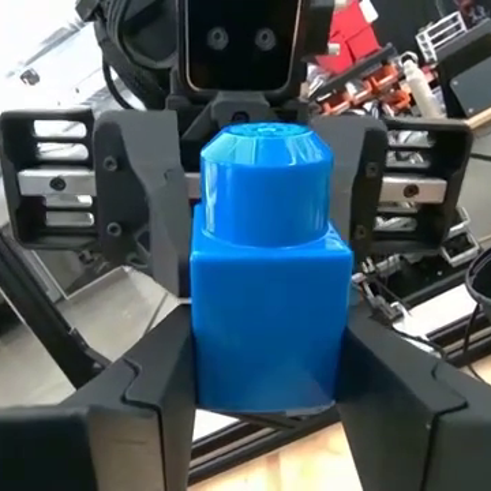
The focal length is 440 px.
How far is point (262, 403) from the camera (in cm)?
9.3
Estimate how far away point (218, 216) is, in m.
0.08
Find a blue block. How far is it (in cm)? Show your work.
Pixel: (270, 253)
Opposite edges: (191, 269), (352, 265)
Apparent size = sqrt((352 - 191)^2 + (269 - 265)^2) = 161 px
Real size: about 3.0 cm
Depth = focal length * real size / apparent size = 440 * 3.0 / 161 = 8.2 cm
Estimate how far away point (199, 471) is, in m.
0.65
